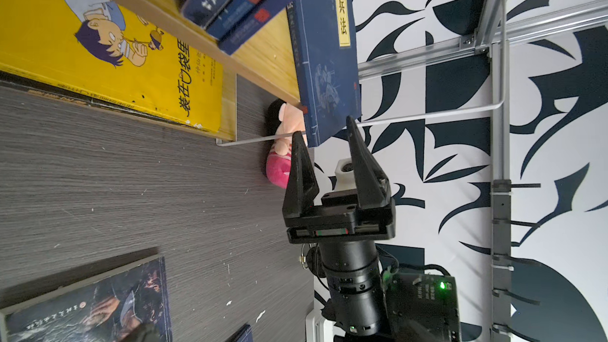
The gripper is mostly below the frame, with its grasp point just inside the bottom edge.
Lateral shift needed to align the end effector with the navy book near (322, 25), in meters?
=> right 0.045m
Is the dark book near (58, 330) leftwards compared to the claw?
=> yes
Under 0.53m from my fingertips to the yellow book near (61, 37)?
=> yes
Up or down from the gripper's aim in the wrist cam: how far to the navy book near (322, 25), in meters?
=> up 0.113m
fingertips to the navy book near (322, 25), forward component along the approach axis only, in meters?
=> 0.202m
How far does the hand need to go straight ahead to be even with the dark book near (58, 330), in meters?
=> 0.092m
